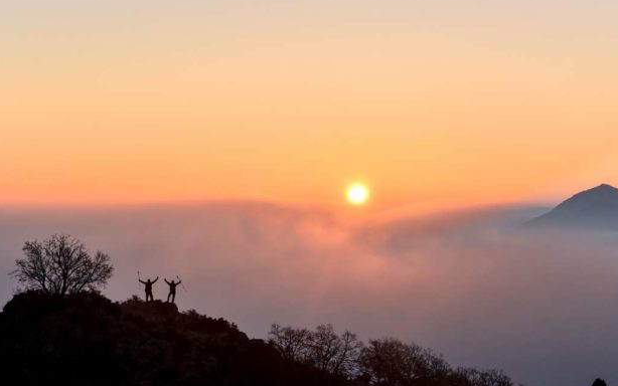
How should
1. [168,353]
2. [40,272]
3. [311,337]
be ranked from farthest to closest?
[311,337]
[40,272]
[168,353]

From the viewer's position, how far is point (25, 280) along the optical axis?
61.8 meters

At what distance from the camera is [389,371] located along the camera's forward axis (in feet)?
232

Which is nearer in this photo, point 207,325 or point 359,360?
point 207,325

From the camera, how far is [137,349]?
5166cm

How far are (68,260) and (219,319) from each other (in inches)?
757

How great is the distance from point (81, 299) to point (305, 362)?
26.9 m

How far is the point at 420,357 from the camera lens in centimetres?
7658

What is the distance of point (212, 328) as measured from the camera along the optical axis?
58.4m

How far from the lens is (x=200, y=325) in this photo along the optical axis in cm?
5856

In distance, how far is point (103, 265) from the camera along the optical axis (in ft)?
218

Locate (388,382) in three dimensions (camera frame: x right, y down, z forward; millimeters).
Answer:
(10182, 24437, 69074)

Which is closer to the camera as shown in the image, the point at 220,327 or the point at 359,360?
the point at 220,327

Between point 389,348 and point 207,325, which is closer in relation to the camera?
point 207,325

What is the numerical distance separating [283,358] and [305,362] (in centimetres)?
710

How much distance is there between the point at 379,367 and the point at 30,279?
4449cm

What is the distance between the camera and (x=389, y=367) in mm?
71349

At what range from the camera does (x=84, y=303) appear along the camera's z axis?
56.1 meters

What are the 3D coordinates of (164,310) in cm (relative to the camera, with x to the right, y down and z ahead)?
(-1649, 1338, 6110)

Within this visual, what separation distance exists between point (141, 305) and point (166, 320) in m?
5.36

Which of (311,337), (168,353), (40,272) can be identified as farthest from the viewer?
(311,337)

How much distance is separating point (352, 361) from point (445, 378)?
12608 mm

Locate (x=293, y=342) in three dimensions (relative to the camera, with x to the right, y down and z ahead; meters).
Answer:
(-2.06, 19.79, 70.98)
